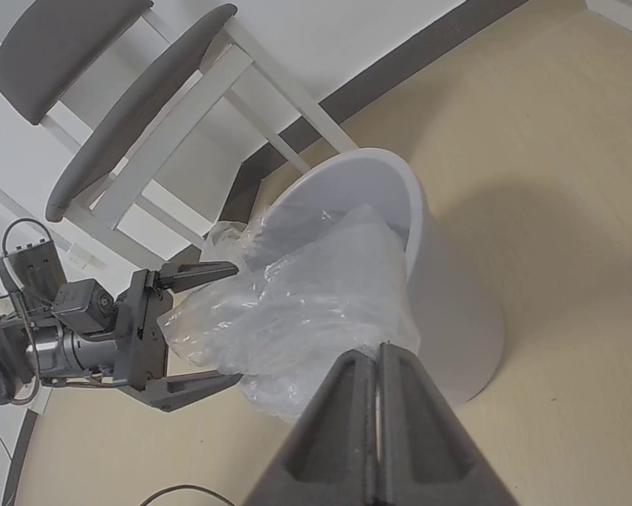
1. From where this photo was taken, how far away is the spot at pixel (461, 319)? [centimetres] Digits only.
26.1
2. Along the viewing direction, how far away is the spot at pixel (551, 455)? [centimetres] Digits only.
26.4
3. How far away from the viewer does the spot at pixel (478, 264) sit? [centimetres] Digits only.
42.8
